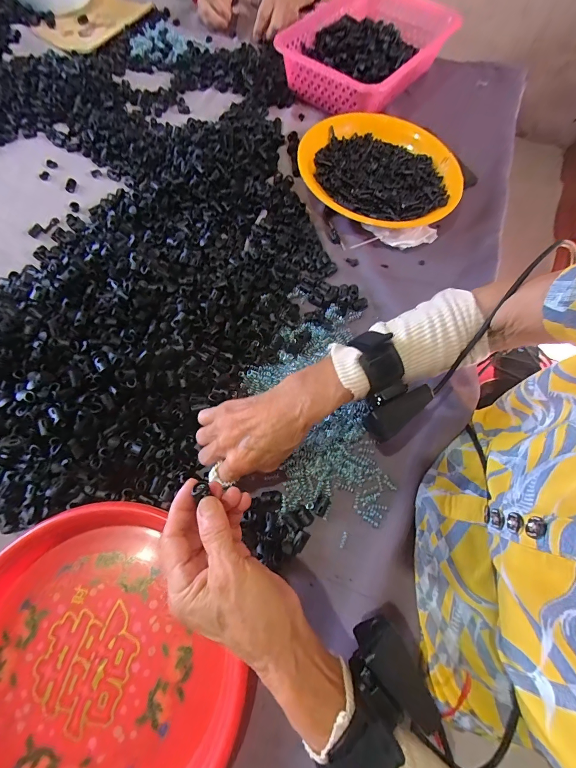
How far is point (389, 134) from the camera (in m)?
0.49
